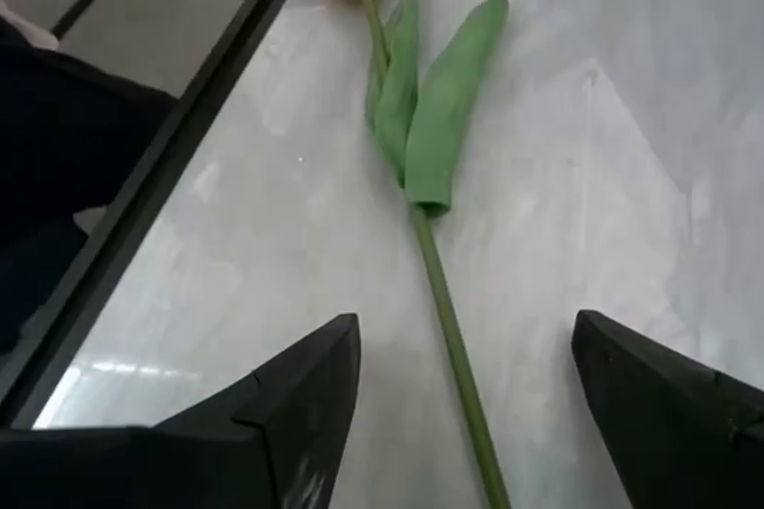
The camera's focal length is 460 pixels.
**The thin green stem seen at 474,417: how do the jaws need to move on all three axes to get there (mm)? Reply in plain English.**
The move is 1mm right, 18mm down and 8mm back.

